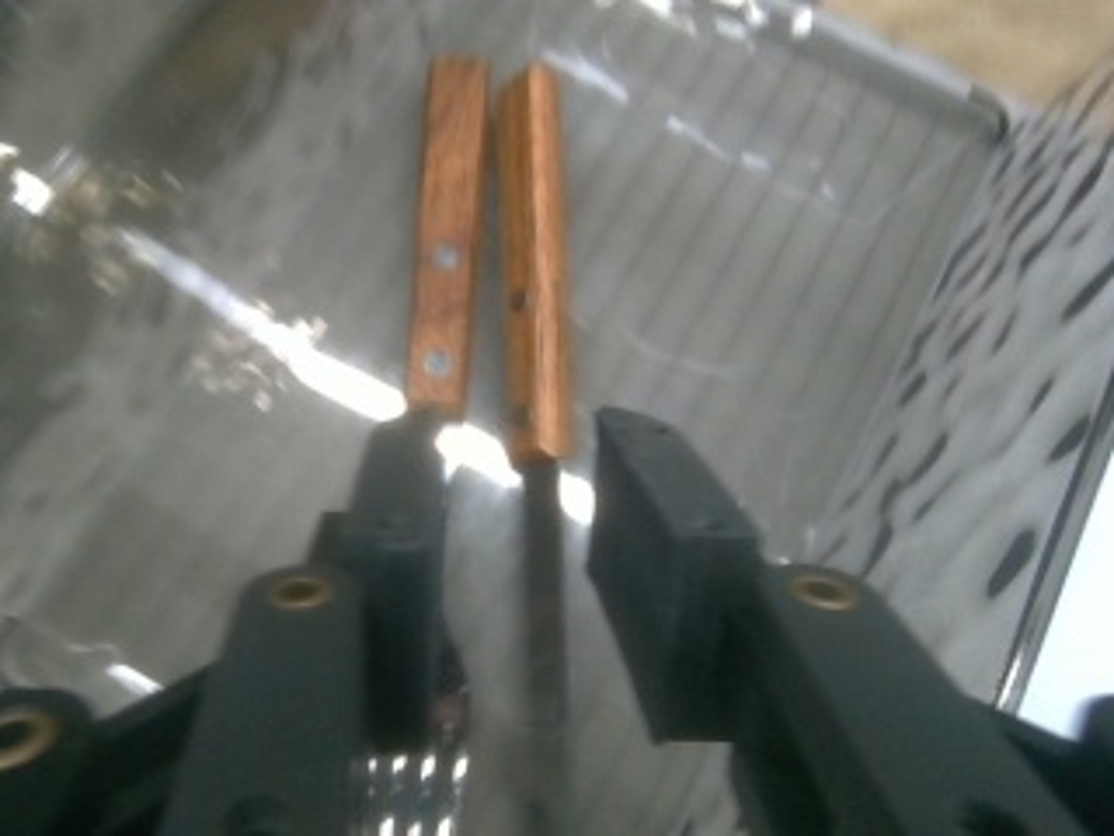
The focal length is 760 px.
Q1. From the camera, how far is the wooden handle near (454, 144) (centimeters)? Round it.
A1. 18 centimeters

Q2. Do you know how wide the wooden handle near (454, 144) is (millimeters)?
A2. 14 millimeters

